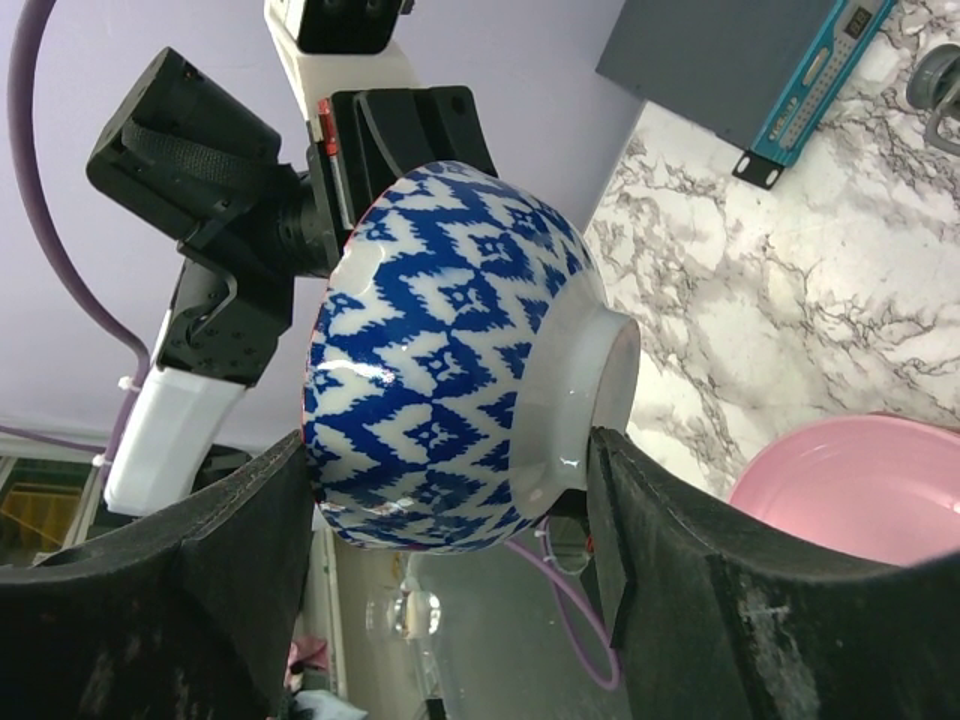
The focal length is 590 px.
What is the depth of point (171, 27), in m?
0.54
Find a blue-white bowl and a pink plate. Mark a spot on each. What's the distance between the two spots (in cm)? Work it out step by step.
Blue-white bowl: at (471, 353), depth ≈ 12.1 cm
Pink plate: at (864, 486), depth ≈ 31.0 cm
Gap across the image ≈ 21.6 cm
Depth gap = 31.0 - 12.1 = 18.9 cm
Total distance = sqrt(gap across the image^2 + depth gap^2) = sqrt(21.6^2 + 18.9^2) = 28.7 cm
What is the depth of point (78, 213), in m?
0.60
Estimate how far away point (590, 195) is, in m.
0.74
